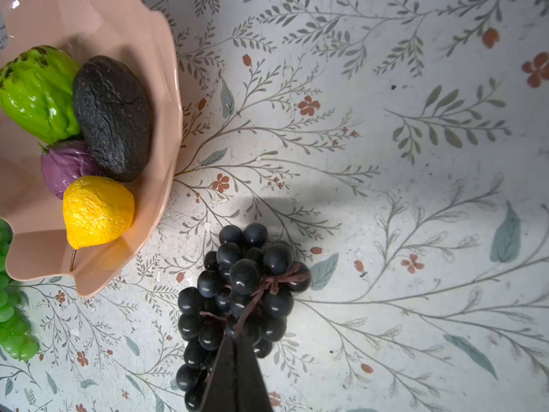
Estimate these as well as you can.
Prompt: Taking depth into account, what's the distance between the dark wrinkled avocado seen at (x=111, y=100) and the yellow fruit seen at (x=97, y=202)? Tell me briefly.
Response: Straight line: 7.3cm.

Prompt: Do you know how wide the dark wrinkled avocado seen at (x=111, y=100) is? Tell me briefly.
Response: Around 5.6cm, I'd say.

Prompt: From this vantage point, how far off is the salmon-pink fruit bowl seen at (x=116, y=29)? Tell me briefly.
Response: Roughly 20.7cm.

